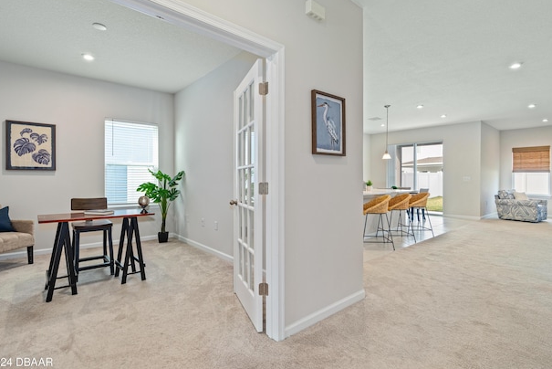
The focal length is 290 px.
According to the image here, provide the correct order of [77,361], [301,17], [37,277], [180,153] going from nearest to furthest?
[77,361]
[301,17]
[37,277]
[180,153]

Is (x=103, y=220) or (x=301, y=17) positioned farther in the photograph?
(x=103, y=220)

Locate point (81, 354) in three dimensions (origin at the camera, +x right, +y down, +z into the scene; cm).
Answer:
(-124, 108, 180)

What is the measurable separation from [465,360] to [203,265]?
9.29 feet

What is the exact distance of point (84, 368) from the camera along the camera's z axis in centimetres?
167

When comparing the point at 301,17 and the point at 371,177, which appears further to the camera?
the point at 371,177

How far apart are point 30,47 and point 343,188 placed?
13.6 feet

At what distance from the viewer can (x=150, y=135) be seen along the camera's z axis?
5.24m

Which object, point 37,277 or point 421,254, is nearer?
point 37,277

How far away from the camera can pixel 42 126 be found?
4.19 meters

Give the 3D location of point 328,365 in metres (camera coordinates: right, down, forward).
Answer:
(0.31, 1.08, 1.71)

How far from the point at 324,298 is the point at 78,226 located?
2583 mm

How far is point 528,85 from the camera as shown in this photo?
16.2 ft

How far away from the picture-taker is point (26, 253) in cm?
405

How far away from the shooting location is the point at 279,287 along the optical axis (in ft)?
6.54

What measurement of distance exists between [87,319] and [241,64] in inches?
123

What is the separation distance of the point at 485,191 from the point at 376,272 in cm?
694

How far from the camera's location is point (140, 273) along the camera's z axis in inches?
130

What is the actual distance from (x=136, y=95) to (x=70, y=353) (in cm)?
435

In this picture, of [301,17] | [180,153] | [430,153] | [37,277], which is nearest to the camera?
[301,17]

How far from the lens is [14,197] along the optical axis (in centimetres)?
402

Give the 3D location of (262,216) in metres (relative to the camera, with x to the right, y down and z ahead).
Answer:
(-0.10, 0.23, 2.06)

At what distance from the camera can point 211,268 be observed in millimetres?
3524
